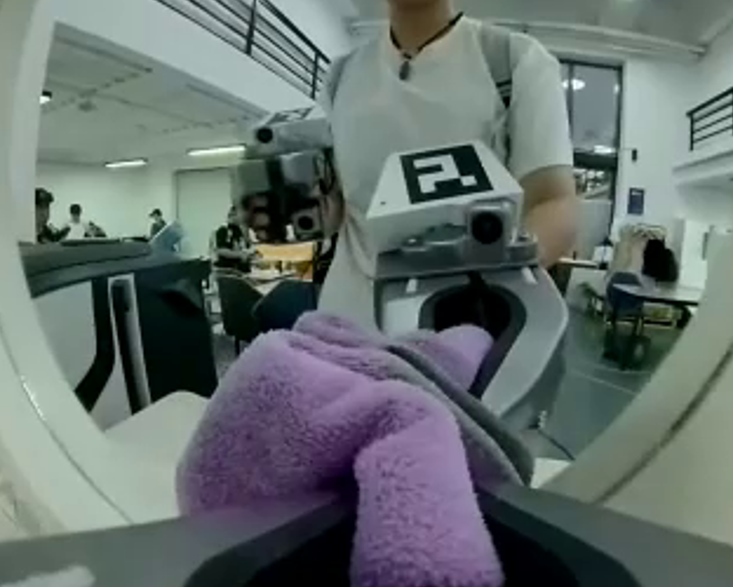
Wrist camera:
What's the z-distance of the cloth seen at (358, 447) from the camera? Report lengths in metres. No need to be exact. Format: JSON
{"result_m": 0.09}
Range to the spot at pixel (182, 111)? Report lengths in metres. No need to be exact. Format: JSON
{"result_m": 3.77}
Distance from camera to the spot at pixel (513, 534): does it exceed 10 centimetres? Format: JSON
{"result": false}
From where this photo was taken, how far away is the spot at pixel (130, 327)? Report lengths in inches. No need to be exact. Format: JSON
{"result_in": 31}
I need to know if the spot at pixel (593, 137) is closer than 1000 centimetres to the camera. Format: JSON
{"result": true}
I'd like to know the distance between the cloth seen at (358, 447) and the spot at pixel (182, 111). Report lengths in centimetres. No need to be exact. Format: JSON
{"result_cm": 478}
